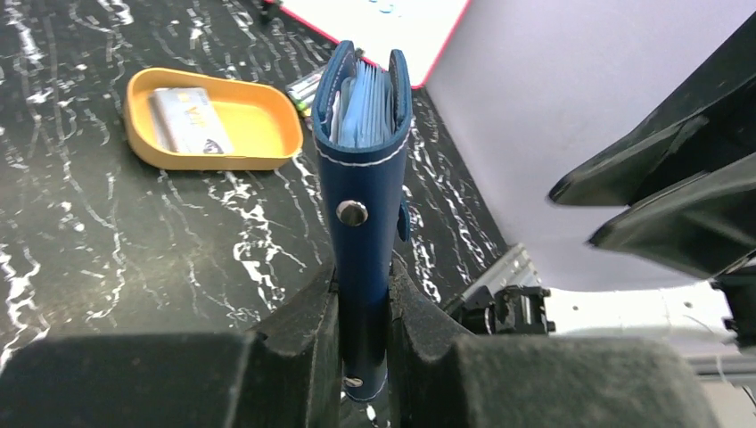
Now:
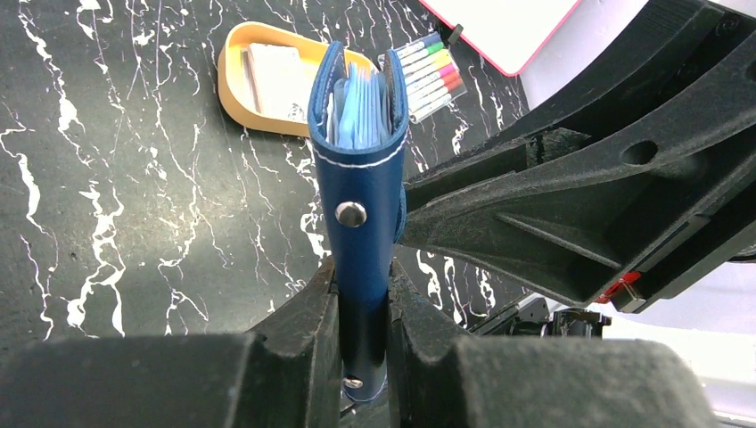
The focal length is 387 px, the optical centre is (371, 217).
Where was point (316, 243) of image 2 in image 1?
[253, 270]
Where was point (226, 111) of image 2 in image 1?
[139, 156]
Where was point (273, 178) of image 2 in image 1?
[198, 214]
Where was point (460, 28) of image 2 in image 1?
[361, 51]
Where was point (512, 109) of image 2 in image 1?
[424, 118]
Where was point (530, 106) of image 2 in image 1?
[441, 113]
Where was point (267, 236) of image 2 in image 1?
[200, 271]
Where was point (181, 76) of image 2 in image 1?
[86, 128]
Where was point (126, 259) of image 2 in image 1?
[49, 318]
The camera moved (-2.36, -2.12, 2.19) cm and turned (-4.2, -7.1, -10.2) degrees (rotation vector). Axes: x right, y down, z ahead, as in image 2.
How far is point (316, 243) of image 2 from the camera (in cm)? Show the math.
Match in image 1: (253, 270)
Lens distortion: small
Corrected for the turn = (253, 270) rotated by (4.2, 7.1, 10.2) degrees = (299, 224)
Shift in y = 224 − 243 = -19 px
Pixels from centre = 224 − 217 = 7 px
Depth = (focal length × move down − pixels from centre × move ahead) ÷ shift = (387 × (-2.12) − 7 × 2.19) ÷ (-19) = (-820.44 − 15.33) ÷ (-19) = -835.77 ÷ (-19) = 44.0 cm
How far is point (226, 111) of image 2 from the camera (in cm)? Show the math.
Match in image 1: (139, 156)
Lens distortion: small
Corrected for the turn = (139, 156) rotated by (4.2, 7.1, 10.2) degrees = (212, 97)
Shift in x = 212 − 226 = -14 px
Pixels from centre = 212 − 371 = -159 px
Depth = (focal length × move right − pixels from centre × move ahead) ÷ shift = (387 × (-2.36) − (-159) × 2.19) ÷ (-14) = (-913.32 − (-348.21)) ÷ (-14) = -565.11 ÷ (-14) = 40.4 cm
